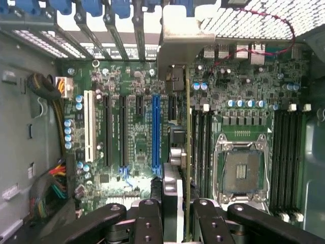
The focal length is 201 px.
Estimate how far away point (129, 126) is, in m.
0.255
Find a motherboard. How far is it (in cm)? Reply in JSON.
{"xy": [134, 152], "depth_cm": 25.8}
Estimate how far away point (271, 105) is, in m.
0.265
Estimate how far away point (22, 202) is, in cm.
17.9
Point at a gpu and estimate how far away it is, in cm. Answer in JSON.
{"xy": [176, 175], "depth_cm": 12.9}
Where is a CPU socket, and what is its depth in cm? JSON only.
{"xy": [243, 168], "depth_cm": 26.9}
